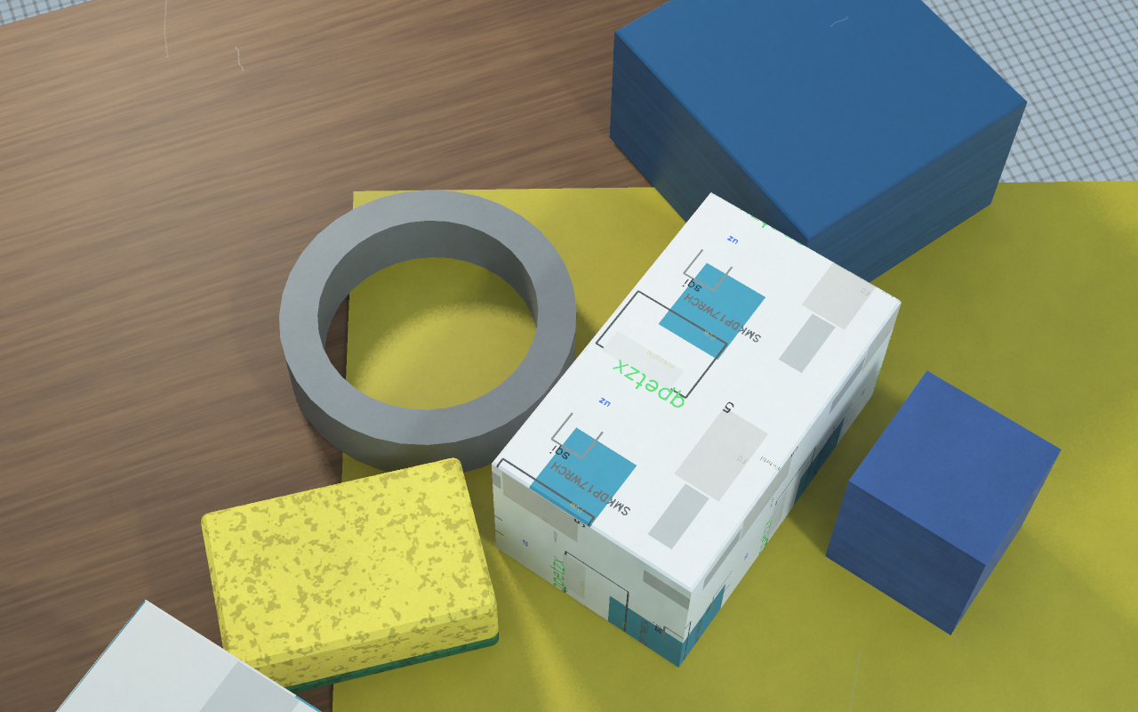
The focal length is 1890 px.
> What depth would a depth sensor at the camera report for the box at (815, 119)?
25.4 inches.
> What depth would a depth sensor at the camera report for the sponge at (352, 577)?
23.4 inches.
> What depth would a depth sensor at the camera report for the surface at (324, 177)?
27.9 inches.
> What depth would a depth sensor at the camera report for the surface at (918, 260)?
27.2 inches.
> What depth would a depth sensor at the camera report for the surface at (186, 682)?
20.8 inches.
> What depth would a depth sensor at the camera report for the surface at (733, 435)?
23.0 inches.
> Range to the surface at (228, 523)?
23.7 inches.
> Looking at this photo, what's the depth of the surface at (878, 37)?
26.1 inches.
